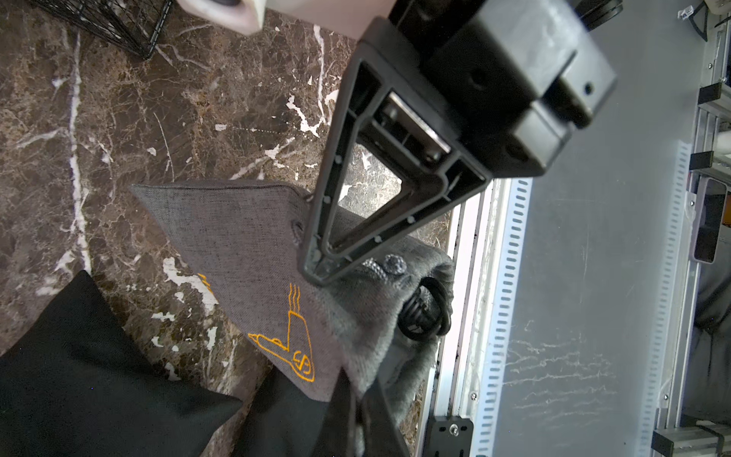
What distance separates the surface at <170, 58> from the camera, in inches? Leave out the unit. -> 10.2
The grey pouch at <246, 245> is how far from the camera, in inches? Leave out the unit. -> 7.3
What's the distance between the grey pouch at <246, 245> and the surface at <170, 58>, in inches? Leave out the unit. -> 8.5
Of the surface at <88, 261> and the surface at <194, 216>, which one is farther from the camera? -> surface at <88, 261>
